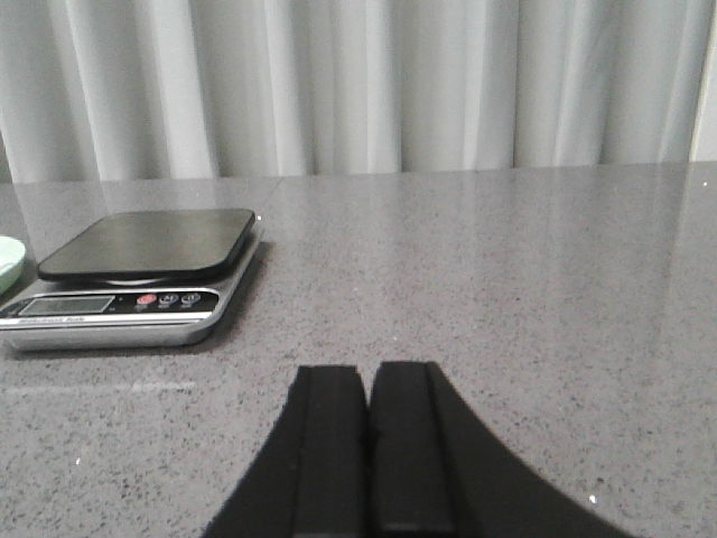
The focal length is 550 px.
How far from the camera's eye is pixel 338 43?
741 mm

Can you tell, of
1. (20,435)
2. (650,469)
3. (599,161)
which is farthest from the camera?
(599,161)

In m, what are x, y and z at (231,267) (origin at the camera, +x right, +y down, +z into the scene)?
(-0.092, 0.008, 0.411)

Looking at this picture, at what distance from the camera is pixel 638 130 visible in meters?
0.77

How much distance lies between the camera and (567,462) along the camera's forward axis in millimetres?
247

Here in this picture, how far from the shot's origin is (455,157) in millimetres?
786

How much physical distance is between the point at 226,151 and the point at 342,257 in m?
0.39

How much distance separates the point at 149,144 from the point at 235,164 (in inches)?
5.38

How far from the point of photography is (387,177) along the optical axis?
76.4 cm

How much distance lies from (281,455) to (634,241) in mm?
492

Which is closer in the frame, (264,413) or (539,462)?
(539,462)

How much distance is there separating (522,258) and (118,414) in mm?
331

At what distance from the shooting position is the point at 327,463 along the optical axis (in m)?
0.08

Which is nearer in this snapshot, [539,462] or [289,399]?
[289,399]

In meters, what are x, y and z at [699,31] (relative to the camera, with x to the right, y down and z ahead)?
(0.438, -0.285, 0.705)

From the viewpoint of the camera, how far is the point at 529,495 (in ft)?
0.23

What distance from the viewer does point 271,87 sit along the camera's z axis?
29.71 inches

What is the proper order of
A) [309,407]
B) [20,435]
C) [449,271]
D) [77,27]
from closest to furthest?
1. [309,407]
2. [20,435]
3. [449,271]
4. [77,27]

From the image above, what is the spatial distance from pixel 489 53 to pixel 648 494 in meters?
0.62

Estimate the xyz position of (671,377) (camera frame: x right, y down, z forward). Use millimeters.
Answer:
(173, 66, 304)

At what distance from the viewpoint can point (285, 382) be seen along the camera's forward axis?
0.31 m

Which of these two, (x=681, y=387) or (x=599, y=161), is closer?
(x=681, y=387)

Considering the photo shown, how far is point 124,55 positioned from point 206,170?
18.8cm
